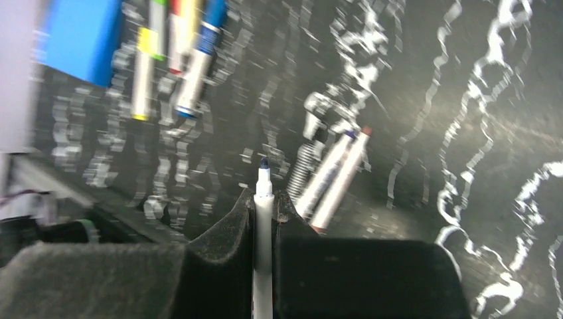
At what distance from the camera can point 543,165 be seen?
0.211 meters

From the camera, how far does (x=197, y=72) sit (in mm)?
343

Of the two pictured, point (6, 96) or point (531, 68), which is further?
point (6, 96)

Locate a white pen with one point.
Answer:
[263,219]

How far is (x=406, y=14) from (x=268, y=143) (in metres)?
0.178

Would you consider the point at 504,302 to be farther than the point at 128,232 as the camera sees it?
No

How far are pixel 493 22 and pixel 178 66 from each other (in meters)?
0.331

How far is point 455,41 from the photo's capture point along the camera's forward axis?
0.235 meters

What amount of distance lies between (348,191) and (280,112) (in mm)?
108

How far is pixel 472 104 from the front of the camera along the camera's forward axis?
0.230 meters

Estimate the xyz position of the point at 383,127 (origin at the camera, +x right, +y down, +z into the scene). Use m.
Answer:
(0.092, -0.031, 0.262)

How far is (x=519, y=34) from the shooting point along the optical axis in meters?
0.216

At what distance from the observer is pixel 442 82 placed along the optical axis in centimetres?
23.9

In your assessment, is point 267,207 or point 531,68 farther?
point 531,68

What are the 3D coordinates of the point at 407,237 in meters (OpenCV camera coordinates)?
(0.112, 0.066, 0.254)

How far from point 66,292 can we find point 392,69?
0.903 feet

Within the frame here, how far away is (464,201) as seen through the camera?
9.22 inches

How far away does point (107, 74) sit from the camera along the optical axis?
439 mm
